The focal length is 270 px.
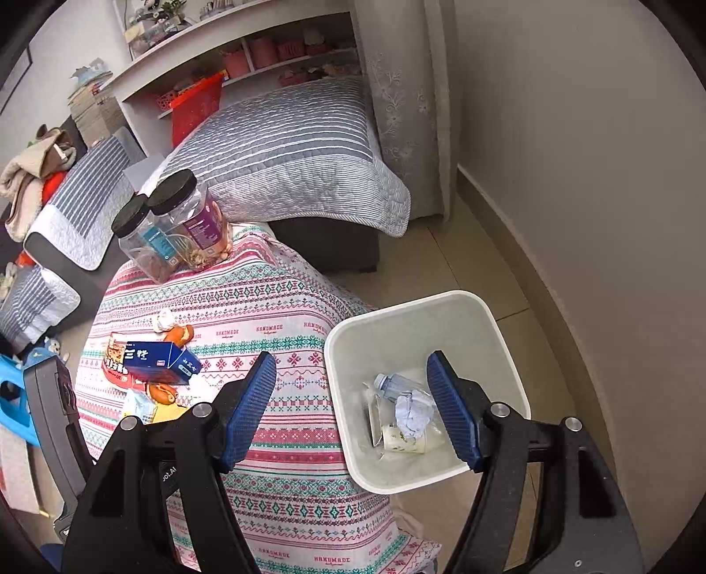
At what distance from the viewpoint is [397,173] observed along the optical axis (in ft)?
2.020

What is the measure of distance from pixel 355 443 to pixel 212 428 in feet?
0.831

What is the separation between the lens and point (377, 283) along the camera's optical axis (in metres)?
0.689

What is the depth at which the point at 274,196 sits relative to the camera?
17.77 inches

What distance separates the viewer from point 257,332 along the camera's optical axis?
36.2 cm

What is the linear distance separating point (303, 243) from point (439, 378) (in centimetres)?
50.7

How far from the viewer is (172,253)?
0.427m

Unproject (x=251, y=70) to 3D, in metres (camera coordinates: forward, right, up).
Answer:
(0.813, -0.430, 0.917)

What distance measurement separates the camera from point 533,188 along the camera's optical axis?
1.573 feet

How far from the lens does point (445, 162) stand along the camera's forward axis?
57.0cm

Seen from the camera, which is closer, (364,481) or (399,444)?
(364,481)

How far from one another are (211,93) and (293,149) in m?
0.598

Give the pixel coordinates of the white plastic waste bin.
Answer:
(508, 349)

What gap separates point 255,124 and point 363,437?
24.86 inches

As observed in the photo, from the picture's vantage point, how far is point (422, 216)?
73.6 cm

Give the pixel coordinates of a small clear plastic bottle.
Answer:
(391, 384)

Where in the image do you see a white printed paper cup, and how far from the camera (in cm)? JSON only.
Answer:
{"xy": [404, 442], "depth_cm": 34.9}

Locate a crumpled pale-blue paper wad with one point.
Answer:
(413, 413)

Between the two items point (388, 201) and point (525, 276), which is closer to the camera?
point (388, 201)

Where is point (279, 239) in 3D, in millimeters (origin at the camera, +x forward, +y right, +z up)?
(544, -154, 100)

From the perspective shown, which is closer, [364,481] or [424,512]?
[364,481]
